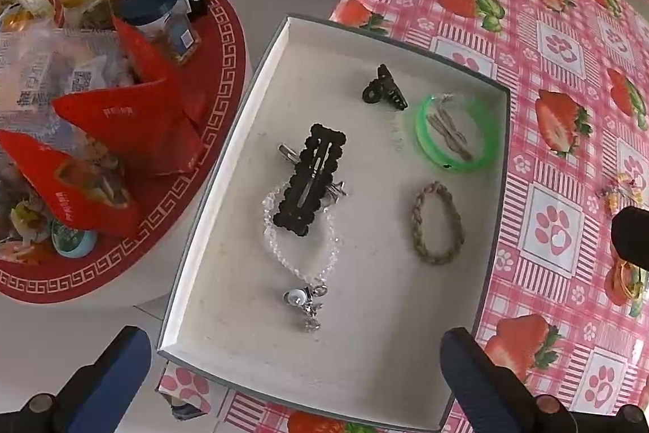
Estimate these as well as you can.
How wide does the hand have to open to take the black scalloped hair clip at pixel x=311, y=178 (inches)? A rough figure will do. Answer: Just about 1 in.
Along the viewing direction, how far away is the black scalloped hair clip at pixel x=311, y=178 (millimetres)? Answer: Roughly 252 mm.
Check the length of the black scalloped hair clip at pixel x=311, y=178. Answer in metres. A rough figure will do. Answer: I'd put the black scalloped hair clip at pixel x=311, y=178 at 0.08 m.
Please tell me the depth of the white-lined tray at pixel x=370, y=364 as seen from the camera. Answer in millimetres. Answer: Around 242 mm.
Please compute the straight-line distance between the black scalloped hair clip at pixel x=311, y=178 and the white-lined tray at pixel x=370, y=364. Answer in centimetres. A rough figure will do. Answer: 15 cm
